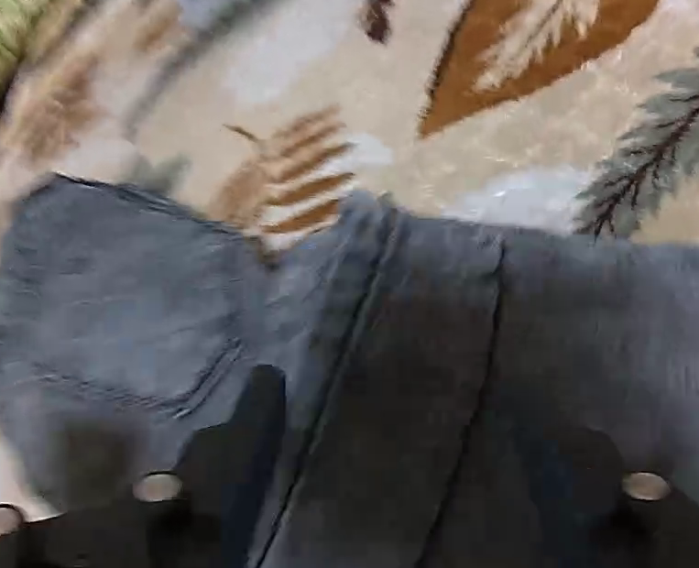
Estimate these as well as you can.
### Are the camera and the spot at pixel column 135, row 38 more than 9.6 inches apart?
Yes

### Need the farther of the spot at pixel column 608, row 340 and the spot at pixel column 223, row 330 from the camera. Answer in a sentence.
It's the spot at pixel column 223, row 330.

### Depth of the pants at column 638, row 328 from the viewer (inches)? Tell me briefly.
Somewhere near 5.4 inches.

